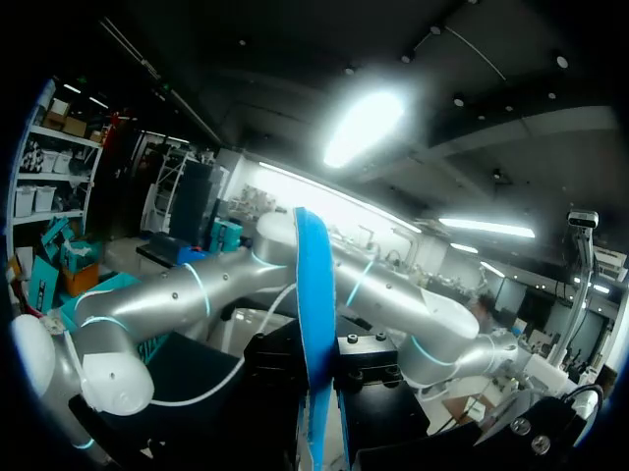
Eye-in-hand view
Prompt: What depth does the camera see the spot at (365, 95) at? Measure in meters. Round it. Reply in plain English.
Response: 2.3 m, roughly.

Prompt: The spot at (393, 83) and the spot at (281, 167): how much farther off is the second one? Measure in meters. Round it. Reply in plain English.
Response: Estimated 3.8 m.

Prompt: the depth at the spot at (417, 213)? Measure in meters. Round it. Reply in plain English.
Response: 5.5 m from the camera.

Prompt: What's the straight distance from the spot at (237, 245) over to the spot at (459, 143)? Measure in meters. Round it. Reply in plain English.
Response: Best guess: 3.0 m.

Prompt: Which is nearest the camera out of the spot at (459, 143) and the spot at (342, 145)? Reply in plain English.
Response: I'd say the spot at (459, 143).

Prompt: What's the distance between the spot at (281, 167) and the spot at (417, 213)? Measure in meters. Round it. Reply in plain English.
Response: roughly 4.1 m

